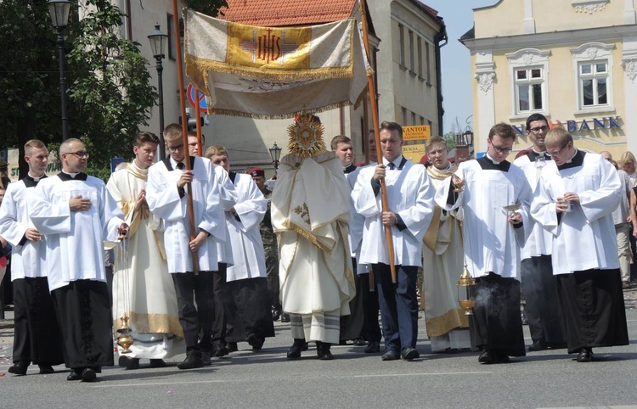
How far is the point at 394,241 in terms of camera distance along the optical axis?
1248 cm

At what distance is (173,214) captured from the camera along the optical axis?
12.4 meters

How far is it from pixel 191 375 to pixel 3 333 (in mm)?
7502

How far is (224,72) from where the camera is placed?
1302 centimetres

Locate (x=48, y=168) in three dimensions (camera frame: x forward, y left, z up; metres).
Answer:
(40.28, 8.20, 1.10)

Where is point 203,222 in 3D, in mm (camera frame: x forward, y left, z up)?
(12398, 1077, -171)

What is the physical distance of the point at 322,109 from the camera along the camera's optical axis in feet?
45.3

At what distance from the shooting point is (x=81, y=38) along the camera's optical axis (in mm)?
26641

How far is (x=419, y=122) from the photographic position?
6203 centimetres

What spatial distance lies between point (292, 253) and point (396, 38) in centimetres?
4579

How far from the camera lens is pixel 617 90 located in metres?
53.9

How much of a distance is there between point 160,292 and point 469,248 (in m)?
2.94

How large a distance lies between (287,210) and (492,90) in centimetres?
4346

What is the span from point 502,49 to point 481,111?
279cm

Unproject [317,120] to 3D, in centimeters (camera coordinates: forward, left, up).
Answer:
(1294, 1, 83)

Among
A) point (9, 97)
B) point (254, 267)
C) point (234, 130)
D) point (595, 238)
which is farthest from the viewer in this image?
point (234, 130)

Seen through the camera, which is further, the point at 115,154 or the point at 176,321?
the point at 115,154

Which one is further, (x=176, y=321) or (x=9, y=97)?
(x=9, y=97)

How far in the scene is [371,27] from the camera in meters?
53.5

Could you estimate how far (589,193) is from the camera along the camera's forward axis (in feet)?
38.1

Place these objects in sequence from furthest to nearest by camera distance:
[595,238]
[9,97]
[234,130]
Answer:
[234,130] > [9,97] > [595,238]

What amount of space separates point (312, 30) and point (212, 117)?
39.4m

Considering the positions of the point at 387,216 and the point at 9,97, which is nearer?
the point at 387,216
